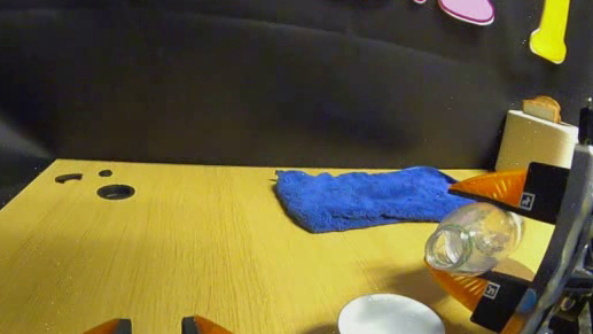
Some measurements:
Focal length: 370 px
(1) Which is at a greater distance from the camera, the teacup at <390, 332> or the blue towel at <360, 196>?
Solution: The blue towel.
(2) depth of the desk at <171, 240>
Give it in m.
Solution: 0.393 m.
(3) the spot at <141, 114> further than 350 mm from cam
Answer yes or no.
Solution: Yes.
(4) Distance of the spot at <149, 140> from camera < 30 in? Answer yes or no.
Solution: Yes.
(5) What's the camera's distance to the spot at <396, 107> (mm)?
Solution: 634 mm.
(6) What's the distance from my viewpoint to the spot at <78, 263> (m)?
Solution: 0.309 m.
